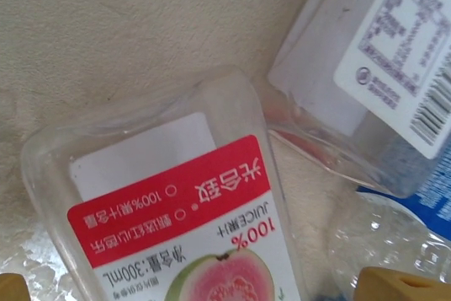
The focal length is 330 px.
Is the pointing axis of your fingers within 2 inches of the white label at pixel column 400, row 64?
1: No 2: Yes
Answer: 1
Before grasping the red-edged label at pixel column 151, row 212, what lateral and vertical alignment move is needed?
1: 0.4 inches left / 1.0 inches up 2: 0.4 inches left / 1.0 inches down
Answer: 1
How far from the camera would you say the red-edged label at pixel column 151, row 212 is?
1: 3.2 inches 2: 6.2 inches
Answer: 1
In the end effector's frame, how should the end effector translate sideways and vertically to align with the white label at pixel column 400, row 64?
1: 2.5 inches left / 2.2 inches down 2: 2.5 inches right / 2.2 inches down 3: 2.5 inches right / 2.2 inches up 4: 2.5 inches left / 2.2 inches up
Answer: 3
